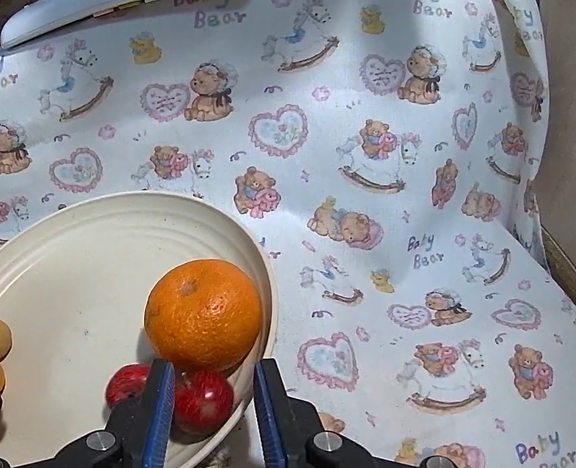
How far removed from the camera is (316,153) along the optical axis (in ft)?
0.76

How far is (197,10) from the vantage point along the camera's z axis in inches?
6.76

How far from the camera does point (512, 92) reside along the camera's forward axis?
0.767 feet

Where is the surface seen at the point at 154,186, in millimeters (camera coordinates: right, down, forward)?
(-86, -33, 233)

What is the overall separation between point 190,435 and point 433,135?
21.6cm

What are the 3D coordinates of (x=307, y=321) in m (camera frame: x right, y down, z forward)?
(0.010, 0.043, 0.181)

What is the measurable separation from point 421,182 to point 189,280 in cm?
16.0

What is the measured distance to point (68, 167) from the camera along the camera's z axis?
0.21 m

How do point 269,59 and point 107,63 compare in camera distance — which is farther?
point 269,59

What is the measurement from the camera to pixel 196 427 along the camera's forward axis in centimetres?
12.3

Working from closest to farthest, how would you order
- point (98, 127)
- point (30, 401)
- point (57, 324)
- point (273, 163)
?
point (30, 401), point (57, 324), point (98, 127), point (273, 163)

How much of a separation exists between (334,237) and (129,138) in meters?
0.14

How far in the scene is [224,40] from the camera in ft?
0.61

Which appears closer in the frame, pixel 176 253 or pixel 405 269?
pixel 176 253

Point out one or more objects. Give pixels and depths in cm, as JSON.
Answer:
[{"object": "big orange", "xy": [203, 313], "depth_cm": 13.6}]

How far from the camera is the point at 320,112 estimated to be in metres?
0.22

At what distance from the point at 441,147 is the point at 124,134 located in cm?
19.9

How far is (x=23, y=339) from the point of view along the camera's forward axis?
16.4 centimetres
